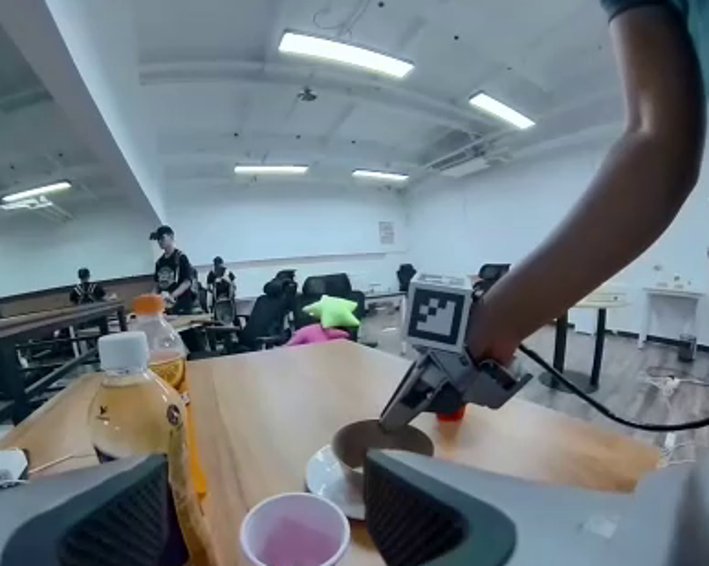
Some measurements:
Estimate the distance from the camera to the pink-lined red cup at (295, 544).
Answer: Approx. 0.16 metres
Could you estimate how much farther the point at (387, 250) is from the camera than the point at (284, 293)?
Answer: Approx. 5.11 metres
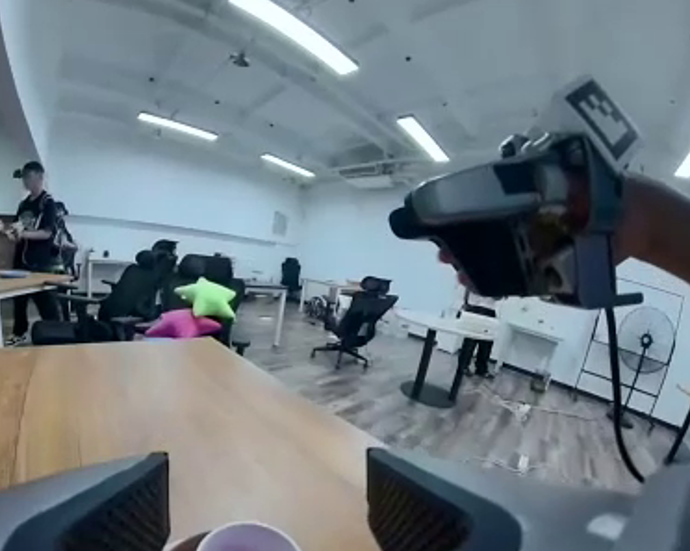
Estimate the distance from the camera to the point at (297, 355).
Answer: Approx. 3.26 metres
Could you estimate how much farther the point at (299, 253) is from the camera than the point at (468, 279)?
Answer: Approx. 6.79 metres
